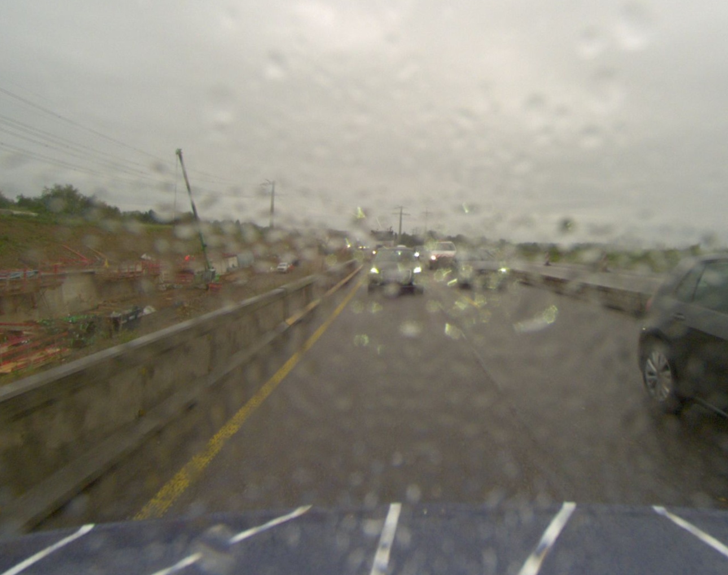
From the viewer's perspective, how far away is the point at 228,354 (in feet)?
21.2

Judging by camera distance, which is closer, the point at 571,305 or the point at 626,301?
the point at 626,301

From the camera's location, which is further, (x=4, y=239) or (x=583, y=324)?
(x=4, y=239)

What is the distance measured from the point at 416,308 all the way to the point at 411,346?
490 centimetres

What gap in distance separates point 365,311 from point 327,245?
632cm

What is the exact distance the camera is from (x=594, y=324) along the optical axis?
10.4m

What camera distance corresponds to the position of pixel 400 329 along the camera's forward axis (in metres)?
10.1

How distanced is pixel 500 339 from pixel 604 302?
531 centimetres

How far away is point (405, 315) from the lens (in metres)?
12.1

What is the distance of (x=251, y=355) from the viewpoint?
712cm

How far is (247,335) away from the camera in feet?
23.8

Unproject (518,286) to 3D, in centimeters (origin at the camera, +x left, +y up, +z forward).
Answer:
(-620, 6, 2000)

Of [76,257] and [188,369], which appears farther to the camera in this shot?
[76,257]

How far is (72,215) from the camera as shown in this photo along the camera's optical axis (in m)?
81.0

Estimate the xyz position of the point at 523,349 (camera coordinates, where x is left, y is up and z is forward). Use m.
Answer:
(-2.55, -0.96, 7.99)

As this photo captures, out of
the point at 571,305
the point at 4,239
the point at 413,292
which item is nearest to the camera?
the point at 571,305

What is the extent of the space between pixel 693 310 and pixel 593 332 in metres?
5.02

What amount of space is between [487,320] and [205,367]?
273 inches

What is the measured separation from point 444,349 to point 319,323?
3.94 metres

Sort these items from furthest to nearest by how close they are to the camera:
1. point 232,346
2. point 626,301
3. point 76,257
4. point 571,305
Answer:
point 76,257 → point 571,305 → point 626,301 → point 232,346

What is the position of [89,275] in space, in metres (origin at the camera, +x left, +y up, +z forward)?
(29.04, 1.50, 57.17)

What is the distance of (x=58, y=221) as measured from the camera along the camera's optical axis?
68946 mm

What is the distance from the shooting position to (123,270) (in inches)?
2492
